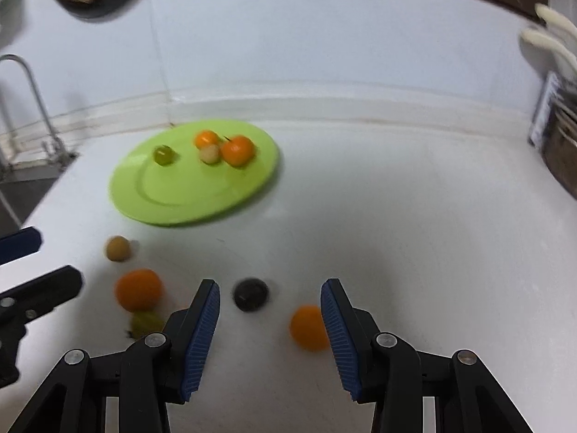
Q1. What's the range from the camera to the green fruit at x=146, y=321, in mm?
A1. I'd estimate 188 millimeters.

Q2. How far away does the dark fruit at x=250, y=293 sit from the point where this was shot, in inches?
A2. Estimated at 8.0 inches.

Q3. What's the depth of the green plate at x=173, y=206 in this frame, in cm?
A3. Somewhere near 30.1 centimeters.

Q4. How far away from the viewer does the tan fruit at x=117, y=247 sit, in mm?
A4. It's roughly 247 millimeters from the lens.

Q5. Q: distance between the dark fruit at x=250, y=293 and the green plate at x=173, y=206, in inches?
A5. That's roughly 5.9 inches.

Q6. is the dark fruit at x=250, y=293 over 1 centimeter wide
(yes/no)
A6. yes

